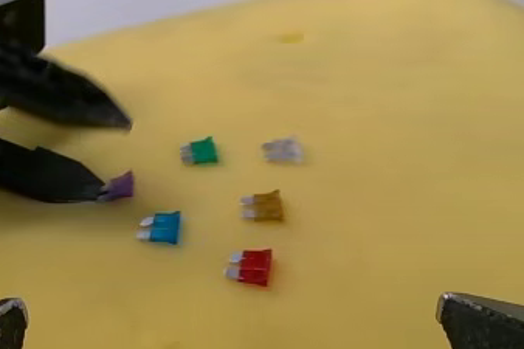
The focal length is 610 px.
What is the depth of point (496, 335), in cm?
8.7
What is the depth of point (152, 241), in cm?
26.7
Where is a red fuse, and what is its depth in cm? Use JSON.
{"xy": [250, 267], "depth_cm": 24.8}
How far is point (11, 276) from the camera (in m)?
0.254
